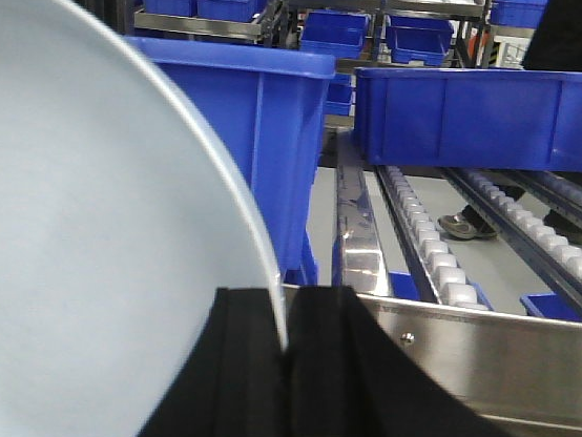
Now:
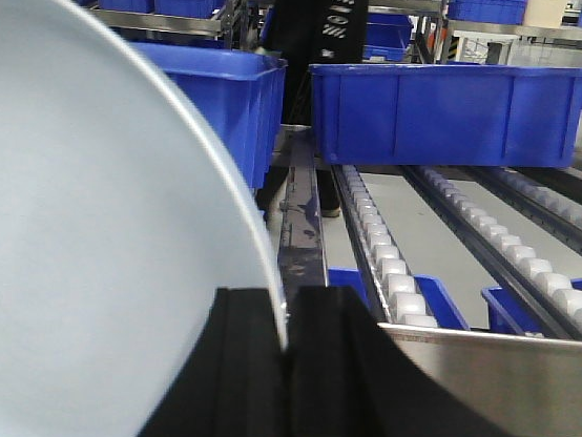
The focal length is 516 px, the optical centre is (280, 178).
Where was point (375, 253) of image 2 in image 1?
[424, 248]
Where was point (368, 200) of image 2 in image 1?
[413, 198]
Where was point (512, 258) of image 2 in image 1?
[559, 258]
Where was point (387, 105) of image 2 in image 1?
[432, 108]
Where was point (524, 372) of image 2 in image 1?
[575, 356]
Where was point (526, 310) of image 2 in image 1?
[574, 307]
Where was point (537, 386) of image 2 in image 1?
out of view
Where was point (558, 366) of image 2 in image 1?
out of view
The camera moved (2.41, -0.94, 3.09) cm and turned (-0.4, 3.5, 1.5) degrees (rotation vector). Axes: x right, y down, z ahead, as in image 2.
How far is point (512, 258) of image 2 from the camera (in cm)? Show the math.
Same point in image 1: (559, 258)
Lens distortion: small
Without the rotation = (559, 258) rotated by (0.4, -3.5, -1.5) degrees = (521, 245)
Disparity in y = 245 − 258 = -13 px
Pixels from centre = 245 − 178 = 67 px
Depth = (focal length × move down − pixels from centre × move ahead) / disparity = (516 × (-0.94) − 67 × 3.09) / (-13) = (-485.04 − 207.03) / (-13) = -692.07 / (-13) = 53.2 cm
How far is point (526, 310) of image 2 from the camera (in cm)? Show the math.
Same point in image 1: (574, 307)
Lens distortion: small
Without the rotation = (574, 307) rotated by (0.4, -3.5, -1.5) degrees = (536, 292)
Disparity in y = 292 − 310 = -18 px
Pixels from centre = 292 − 178 = 114 px
Depth = (focal length × move down − pixels from centre × move ahead) / disparity = (516 × (-0.94) − 114 × 3.09) / (-18) = (-485.04 − 352.26) / (-18) = -837.3 / (-18) = 46.5 cm
